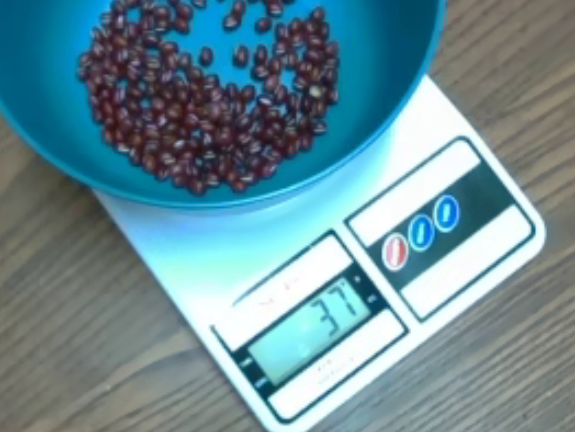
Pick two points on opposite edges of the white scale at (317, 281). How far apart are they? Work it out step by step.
Actual span ≈ 15.1 cm
Edge pixels: (190, 323), (463, 121)
Span in pixels = √((463 − 190)² + (323 − 121)²) = 340 px
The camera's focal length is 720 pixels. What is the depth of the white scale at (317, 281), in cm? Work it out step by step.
Distance from the camera = focal length × actual span / span in pixels = 720 × 15.1 / 340 = 32.0 cm
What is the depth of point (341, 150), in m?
0.279
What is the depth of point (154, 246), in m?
0.310
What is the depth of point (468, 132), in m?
0.318
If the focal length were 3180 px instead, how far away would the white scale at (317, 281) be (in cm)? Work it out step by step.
Distance from the camera = focal length × actual span / span in pixels = 3180 × 15.1 / 340 = 141.2 cm
